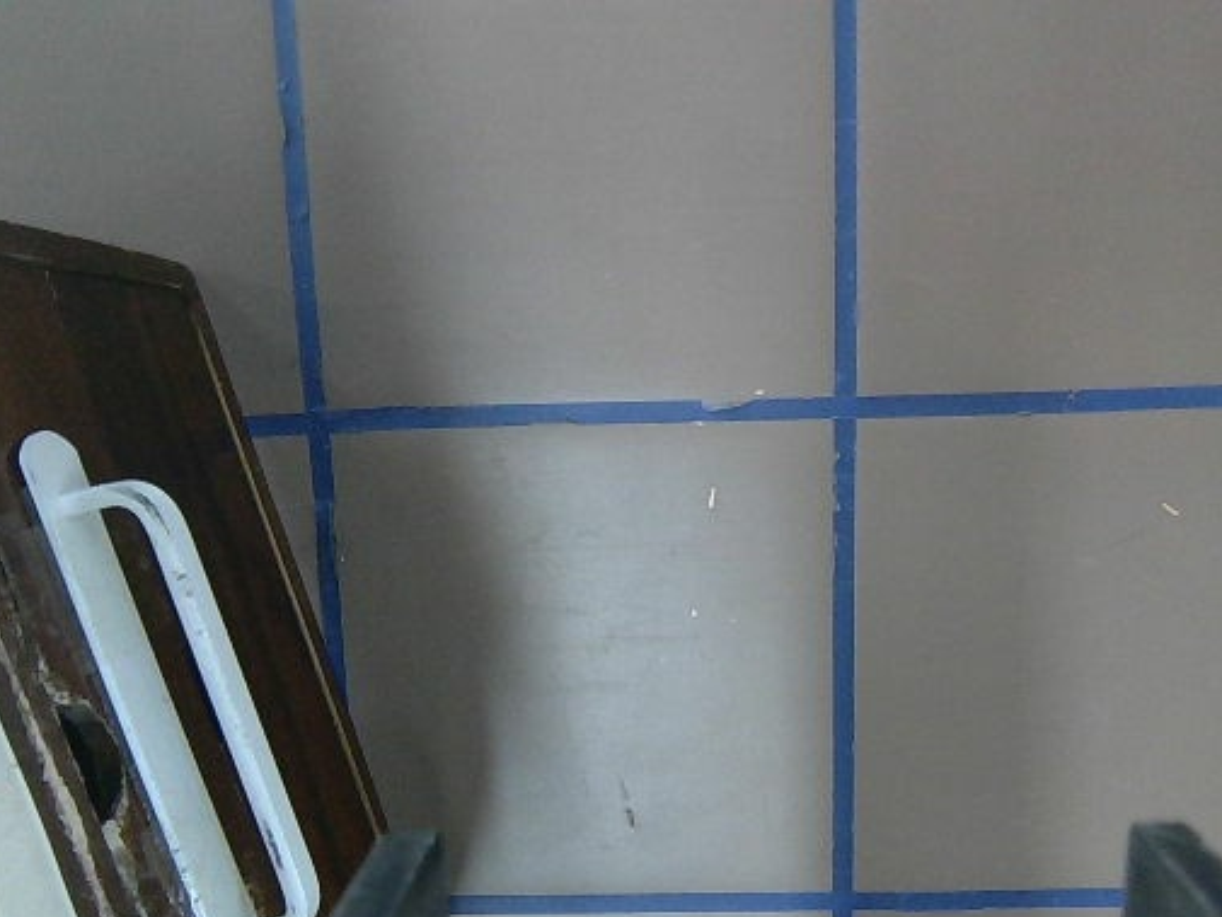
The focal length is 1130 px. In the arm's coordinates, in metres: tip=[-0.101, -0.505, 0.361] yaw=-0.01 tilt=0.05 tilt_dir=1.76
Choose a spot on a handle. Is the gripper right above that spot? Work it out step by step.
Handle: pixel (66, 497)
Spot straight below the gripper: (754, 537)
Error right in the image ≈ -0.214 m
Error up in the image ≈ 0.037 m
Image right, in the arm's axes = (cos(yaw), sin(yaw)) = (cos(-0.01), sin(-0.01)) = (1.000, -0.010)
Image up, in the arm's axes = (-sin(yaw), cos(yaw)) = (0.010, 1.000)
Move = error right × image right + error up × image up = -0.214 × (1.000, -0.010) + 0.037 × (0.010, 1.000) = (-0.214, 0.039) m
Target = tip + move = (-0.101, -0.505) + (-0.214, 0.039) = (-0.315, -0.466) m
Length of the move = √((-0.214)² + 0.039²) = 0.218 m
Lined up (within 0.02 m)? 0.218 ≥ 0.02, so no
